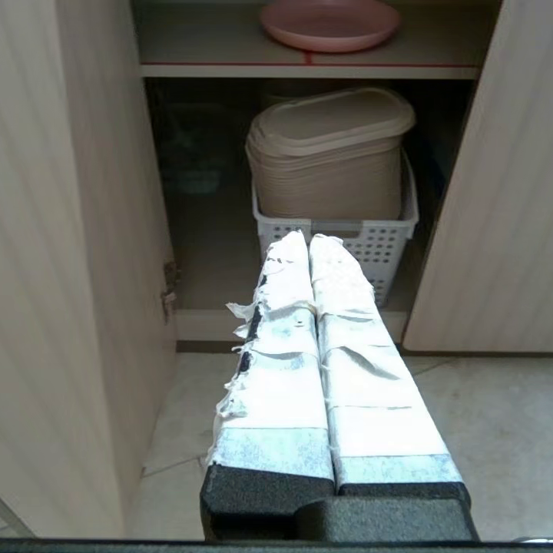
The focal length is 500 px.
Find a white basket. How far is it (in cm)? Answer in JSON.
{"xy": [375, 239], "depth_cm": 78.0}
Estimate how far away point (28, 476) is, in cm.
40.5
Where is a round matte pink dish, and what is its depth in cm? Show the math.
Position in the image: (328, 31)
Edges: (263, 26), (397, 26)
Size in pixels = 397 - 263 = 134 px
Physical size: about 18.2 cm
Depth = focal length * physical size / size in pixels = 500 * 18.2 / 134 = 67.9 cm
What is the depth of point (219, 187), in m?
1.152
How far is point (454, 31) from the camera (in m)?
0.717
